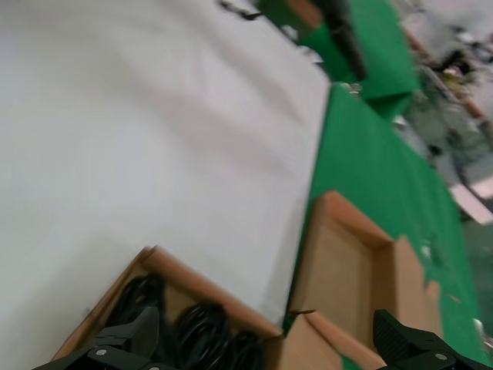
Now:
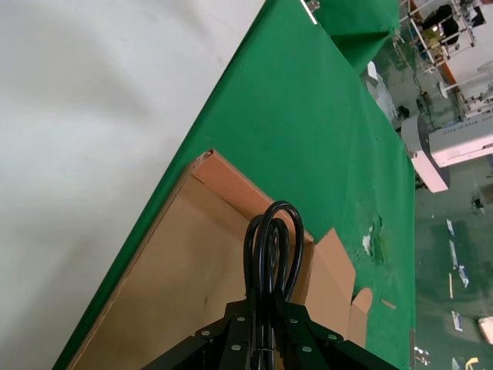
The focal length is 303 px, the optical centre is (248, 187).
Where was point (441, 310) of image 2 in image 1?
out of view
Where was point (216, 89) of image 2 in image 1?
[316, 155]
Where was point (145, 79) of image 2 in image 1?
[286, 155]
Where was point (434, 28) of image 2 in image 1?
[452, 71]
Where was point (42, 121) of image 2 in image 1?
[256, 181]
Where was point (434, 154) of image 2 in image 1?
[474, 186]
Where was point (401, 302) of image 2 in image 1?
[464, 299]
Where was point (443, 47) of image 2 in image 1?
[464, 86]
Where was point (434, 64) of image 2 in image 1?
[457, 102]
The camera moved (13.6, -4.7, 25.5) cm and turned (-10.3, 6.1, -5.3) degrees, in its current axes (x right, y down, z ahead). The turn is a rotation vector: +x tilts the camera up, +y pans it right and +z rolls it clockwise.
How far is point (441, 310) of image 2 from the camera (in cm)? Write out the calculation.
Same point in image 1: out of view, so can't triangulate
Depth by eye: about 267.9 cm
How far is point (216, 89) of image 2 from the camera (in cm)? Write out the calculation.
Same point in image 1: (316, 155)
Lens distortion: small
Corrected for the turn = (316, 155) rotated by (10.3, -6.1, 5.3) degrees = (290, 105)
Disparity in x = 290 - 216 = 74 px
Pixels from centre = 290 - 248 = 42 px
Depth = (focal length * move right - pixels from centre * move ahead) / disparity = (303 * 13.6 - 42 * 25.5) / 74 = (4120.8 - 1071) / 74 = 3049.8 / 74 = 41.2 cm
